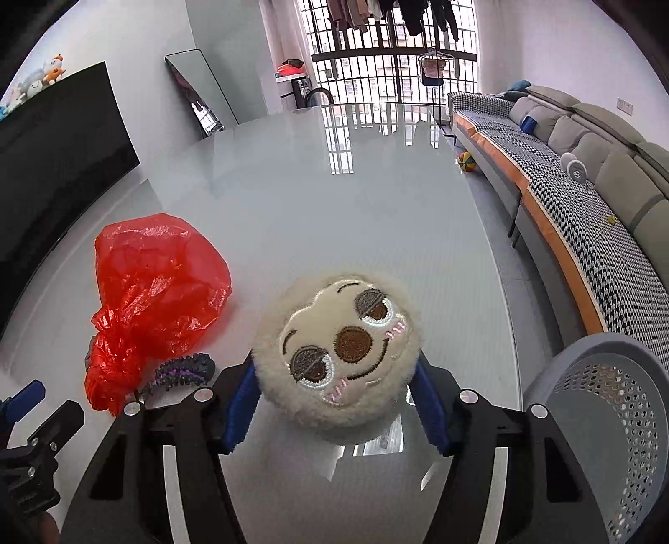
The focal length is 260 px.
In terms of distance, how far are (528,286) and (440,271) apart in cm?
118.2

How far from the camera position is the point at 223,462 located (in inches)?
4.26

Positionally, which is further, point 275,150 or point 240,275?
point 275,150

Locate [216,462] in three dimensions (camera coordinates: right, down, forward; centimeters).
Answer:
(-3.0, 4.5, 4.9)

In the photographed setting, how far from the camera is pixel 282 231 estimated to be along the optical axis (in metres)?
0.239

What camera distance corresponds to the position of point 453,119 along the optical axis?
75.48 inches

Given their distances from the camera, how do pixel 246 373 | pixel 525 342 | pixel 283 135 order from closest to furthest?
pixel 246 373
pixel 283 135
pixel 525 342

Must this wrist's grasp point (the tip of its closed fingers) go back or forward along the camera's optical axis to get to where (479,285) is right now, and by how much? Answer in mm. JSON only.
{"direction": "forward", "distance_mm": 34}

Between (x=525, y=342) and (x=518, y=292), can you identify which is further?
(x=518, y=292)

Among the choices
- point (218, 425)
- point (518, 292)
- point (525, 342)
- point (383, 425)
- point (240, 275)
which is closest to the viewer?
point (218, 425)

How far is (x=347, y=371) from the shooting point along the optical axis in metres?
0.083

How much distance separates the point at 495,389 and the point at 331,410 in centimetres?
9.9

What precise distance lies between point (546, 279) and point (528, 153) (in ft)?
2.583

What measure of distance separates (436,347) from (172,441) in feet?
0.453

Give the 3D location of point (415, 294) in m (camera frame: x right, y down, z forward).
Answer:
(0.054, 0.006, 0.168)

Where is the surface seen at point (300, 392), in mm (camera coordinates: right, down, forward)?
(-12, 36, 81)

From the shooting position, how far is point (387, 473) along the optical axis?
9.8 centimetres

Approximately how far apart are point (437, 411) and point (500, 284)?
13.5cm

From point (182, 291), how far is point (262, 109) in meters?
2.291

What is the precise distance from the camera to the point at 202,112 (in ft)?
5.045

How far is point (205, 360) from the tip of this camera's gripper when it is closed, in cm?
8.3

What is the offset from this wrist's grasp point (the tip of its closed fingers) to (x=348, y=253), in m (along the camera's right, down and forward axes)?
(0.009, -0.062, 0.075)

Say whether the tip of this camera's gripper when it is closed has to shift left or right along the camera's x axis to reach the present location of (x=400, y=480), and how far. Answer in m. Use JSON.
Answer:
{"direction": "right", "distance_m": 0.030}

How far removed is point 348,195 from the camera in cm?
26.6

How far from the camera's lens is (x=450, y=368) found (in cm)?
13.0

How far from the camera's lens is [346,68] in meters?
2.626

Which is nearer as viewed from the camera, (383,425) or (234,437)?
(234,437)
